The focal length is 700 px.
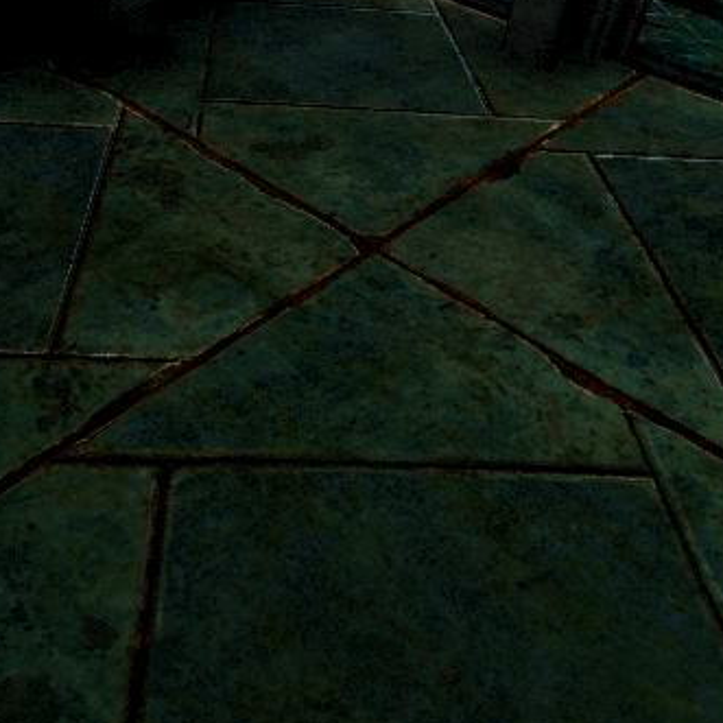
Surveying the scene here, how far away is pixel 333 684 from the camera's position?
103 inches

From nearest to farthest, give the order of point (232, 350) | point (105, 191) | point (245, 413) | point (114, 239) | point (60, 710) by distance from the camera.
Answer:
point (60, 710) → point (245, 413) → point (232, 350) → point (114, 239) → point (105, 191)

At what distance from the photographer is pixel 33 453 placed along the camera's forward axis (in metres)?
3.19

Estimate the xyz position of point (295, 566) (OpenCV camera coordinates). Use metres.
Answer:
(-0.28, 0.86, 2.92)

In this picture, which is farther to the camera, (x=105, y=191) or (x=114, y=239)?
(x=105, y=191)

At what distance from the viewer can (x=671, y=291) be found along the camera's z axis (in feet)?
14.6

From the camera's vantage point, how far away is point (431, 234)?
466 cm

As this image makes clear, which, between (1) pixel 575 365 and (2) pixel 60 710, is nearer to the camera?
(2) pixel 60 710

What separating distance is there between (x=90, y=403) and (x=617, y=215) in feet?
12.2

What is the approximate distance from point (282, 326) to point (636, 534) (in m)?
2.08

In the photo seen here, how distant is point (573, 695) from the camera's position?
105 inches

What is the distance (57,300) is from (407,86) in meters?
3.72

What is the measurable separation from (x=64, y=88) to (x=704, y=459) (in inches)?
211

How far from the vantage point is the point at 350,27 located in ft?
22.9

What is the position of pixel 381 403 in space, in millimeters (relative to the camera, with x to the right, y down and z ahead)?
(98, 214, 3595)

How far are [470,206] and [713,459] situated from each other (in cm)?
233

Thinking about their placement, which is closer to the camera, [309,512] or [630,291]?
[309,512]

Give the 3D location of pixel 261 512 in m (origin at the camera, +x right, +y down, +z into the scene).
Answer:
(-0.45, 0.67, 3.08)

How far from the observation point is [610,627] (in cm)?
286

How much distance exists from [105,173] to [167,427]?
92.5 inches

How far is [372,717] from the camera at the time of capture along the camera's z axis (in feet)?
8.32

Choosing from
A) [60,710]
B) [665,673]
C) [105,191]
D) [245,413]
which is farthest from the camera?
[105,191]

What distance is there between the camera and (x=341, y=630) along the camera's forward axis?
275 centimetres
